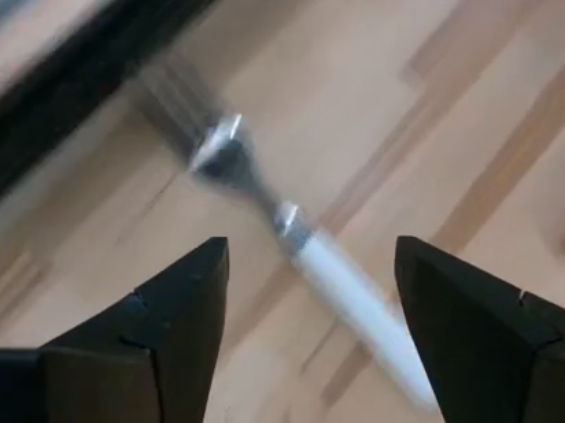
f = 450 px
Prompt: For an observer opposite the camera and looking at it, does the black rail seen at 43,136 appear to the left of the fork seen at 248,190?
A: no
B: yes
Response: A

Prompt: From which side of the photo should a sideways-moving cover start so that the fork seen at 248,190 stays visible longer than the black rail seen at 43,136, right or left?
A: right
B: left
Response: B

